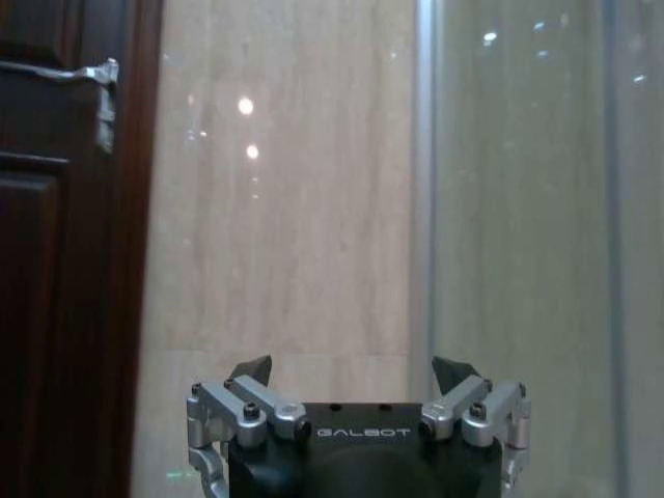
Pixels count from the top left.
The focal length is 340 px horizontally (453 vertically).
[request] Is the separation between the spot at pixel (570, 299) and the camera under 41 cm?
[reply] no
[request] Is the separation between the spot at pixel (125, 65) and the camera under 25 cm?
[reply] no
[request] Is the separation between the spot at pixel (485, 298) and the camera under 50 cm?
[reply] no
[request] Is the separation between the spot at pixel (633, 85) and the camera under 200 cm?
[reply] yes
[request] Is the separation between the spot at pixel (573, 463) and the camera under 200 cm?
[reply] yes
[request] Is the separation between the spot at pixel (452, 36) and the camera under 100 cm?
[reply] yes
